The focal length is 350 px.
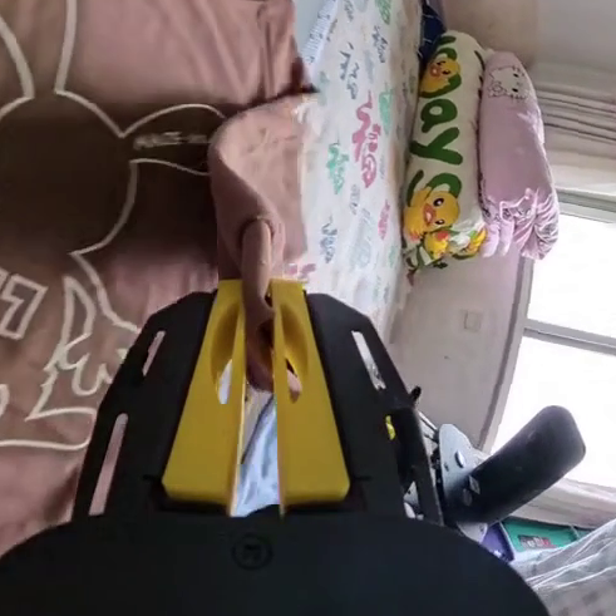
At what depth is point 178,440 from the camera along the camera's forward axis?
0.070m

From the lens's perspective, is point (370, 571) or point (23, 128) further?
point (23, 128)

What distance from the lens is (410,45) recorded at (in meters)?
1.054

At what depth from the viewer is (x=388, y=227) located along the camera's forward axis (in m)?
1.109

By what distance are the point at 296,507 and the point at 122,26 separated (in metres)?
0.337

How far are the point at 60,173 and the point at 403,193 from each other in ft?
3.943

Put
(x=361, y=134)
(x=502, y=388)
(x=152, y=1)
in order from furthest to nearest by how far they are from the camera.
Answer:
(x=502, y=388) → (x=361, y=134) → (x=152, y=1)

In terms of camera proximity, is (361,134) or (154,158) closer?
(154,158)

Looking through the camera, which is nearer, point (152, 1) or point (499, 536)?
point (152, 1)

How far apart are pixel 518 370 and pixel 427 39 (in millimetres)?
1622

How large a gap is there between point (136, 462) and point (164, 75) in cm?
32.6

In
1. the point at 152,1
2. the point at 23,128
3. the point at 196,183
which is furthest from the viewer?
the point at 196,183

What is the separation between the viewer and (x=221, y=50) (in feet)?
1.004

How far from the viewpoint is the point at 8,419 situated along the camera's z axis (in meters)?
0.198

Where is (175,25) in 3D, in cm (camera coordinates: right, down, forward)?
(-11.9, -26.6, 24.7)

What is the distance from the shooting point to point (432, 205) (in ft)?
3.734

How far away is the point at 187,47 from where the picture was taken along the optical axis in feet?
0.880

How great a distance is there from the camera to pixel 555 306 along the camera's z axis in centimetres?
164.0

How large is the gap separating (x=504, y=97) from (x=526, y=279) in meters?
0.871

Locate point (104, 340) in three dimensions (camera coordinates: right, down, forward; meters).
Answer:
(-0.176, 0.032, 0.273)

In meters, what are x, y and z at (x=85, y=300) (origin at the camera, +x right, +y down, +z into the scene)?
(-0.180, -0.003, 0.249)

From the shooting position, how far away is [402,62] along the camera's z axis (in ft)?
3.218

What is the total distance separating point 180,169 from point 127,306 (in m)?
0.141
